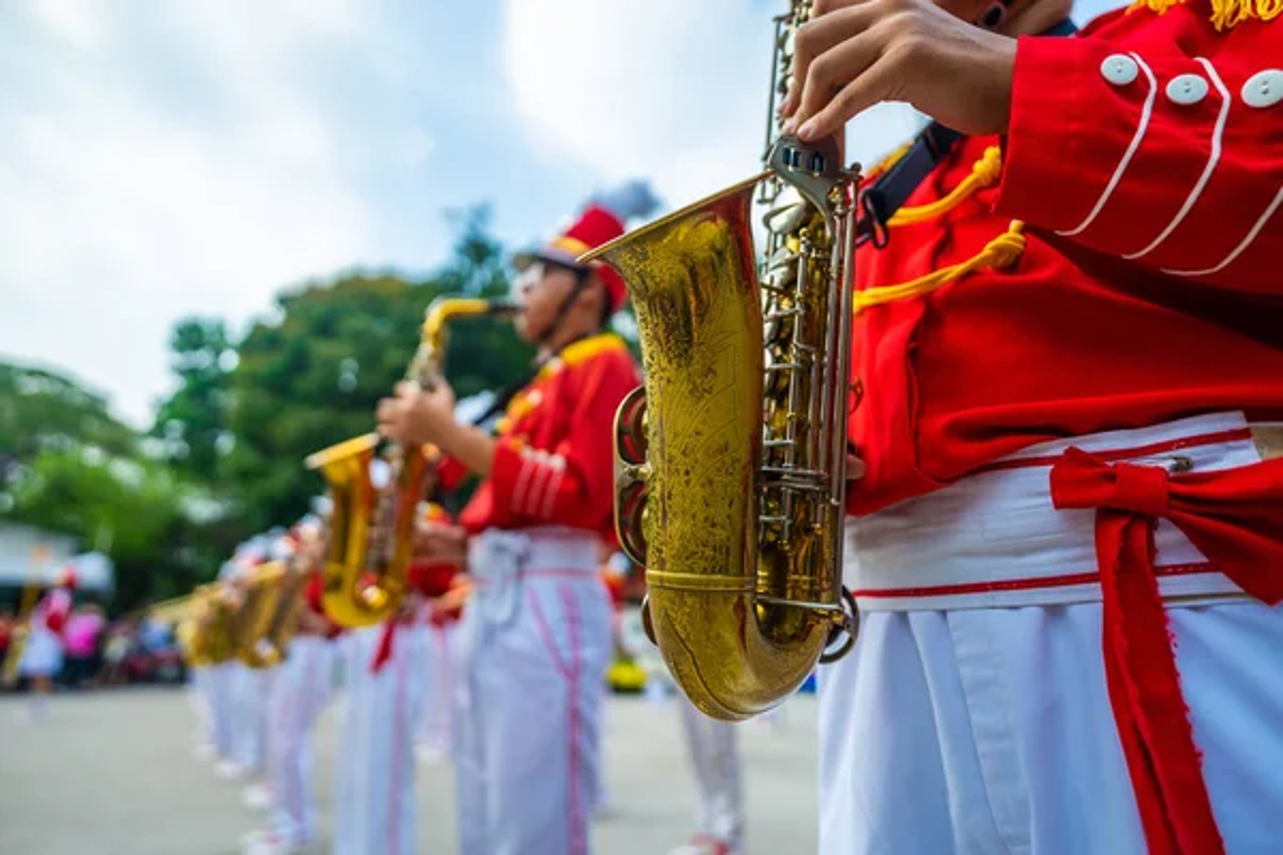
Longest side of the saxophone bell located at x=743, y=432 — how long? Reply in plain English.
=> The true length of the saxophone bell located at x=743, y=432, not its pixel size, is 43.2 centimetres.
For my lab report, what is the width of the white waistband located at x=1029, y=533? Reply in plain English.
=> In reality, the white waistband located at x=1029, y=533 is 10.7 centimetres wide.
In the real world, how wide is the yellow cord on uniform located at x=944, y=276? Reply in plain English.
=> A grasp on the yellow cord on uniform located at x=944, y=276 requires a jaw opening of about 1.1 centimetres.
